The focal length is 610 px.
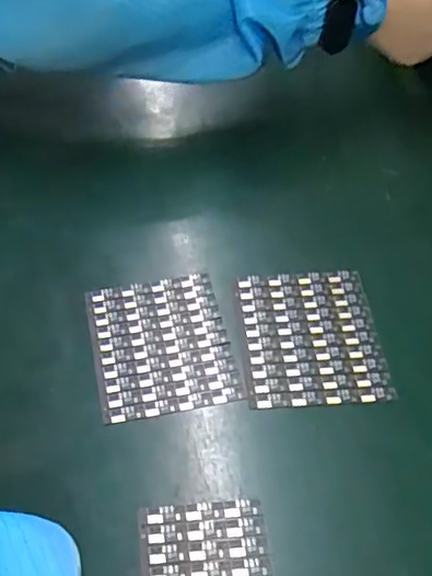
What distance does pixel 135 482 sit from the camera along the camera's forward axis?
0.316m

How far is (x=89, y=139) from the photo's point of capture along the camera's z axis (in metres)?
0.532

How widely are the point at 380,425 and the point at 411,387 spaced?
3.2 cm

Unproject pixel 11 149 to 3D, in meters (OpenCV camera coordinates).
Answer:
(-0.172, -0.115, 0.512)

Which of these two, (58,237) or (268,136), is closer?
(58,237)

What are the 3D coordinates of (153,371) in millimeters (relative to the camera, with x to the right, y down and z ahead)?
(-37, 50, 358)

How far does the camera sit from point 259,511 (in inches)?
12.10

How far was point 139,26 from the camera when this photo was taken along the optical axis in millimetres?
452

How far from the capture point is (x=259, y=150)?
0.557m

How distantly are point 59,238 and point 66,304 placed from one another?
72mm

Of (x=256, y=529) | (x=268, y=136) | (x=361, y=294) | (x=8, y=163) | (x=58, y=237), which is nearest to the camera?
(x=256, y=529)

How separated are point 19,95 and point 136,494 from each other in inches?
14.77

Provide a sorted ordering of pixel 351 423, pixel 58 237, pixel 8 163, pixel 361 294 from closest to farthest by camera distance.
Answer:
pixel 351 423 < pixel 361 294 < pixel 58 237 < pixel 8 163

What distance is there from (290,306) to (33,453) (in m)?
0.182

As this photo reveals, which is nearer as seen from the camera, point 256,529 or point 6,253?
point 256,529

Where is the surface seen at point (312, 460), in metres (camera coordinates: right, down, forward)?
(0.051, 0.093, 0.326)

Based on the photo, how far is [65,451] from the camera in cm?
32.6

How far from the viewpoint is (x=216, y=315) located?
387 mm

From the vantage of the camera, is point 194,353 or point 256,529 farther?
point 194,353

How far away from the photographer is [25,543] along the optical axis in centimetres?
25.1

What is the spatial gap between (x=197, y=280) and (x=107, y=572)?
0.190m

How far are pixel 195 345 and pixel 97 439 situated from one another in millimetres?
83

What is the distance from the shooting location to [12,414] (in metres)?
0.339
